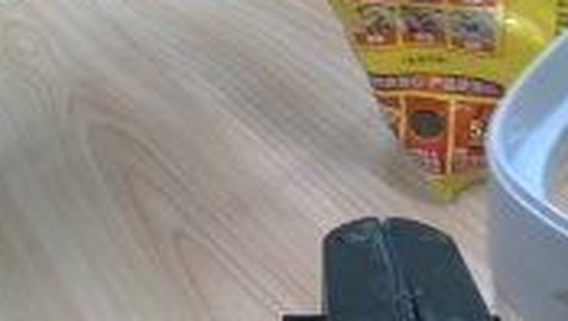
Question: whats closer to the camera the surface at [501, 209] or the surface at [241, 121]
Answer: The surface at [501, 209] is nearer the lens.

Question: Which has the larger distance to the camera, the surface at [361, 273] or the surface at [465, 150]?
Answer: The surface at [465, 150].

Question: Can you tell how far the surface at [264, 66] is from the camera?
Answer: Roughly 33.9 centimeters from the viewpoint.

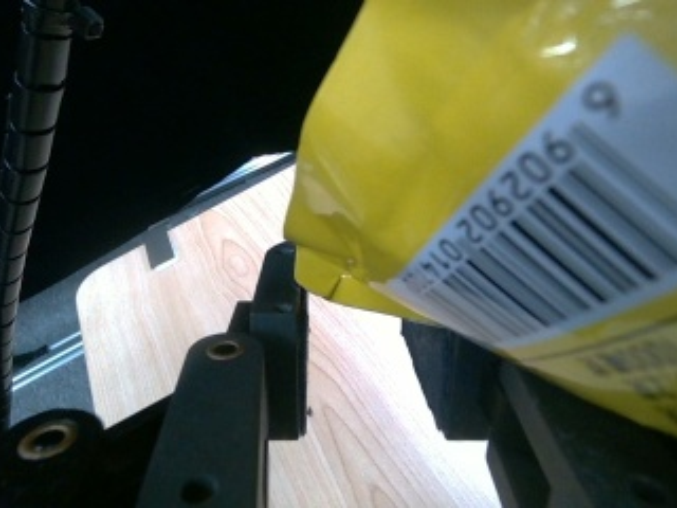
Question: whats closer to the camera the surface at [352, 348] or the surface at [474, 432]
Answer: The surface at [474, 432] is nearer the lens.

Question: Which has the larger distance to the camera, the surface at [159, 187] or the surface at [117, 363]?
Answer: The surface at [159, 187].

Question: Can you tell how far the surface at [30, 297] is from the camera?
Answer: Roughly 120.0 centimeters from the viewpoint.

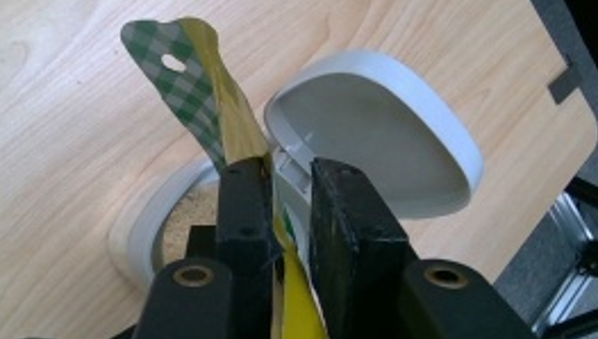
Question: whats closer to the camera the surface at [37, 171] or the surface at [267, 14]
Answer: The surface at [37, 171] is nearer the lens.

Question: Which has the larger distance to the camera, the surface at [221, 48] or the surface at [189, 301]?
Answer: The surface at [221, 48].

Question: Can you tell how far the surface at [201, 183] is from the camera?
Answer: Roughly 21.1 centimeters from the viewpoint.

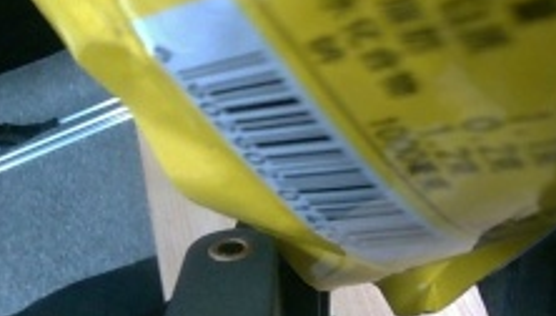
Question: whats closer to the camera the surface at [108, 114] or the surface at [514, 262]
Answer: The surface at [514, 262] is nearer the lens.

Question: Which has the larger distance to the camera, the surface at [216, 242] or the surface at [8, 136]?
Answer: The surface at [8, 136].

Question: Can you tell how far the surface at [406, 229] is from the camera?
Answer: Roughly 6.0 centimeters from the viewpoint.

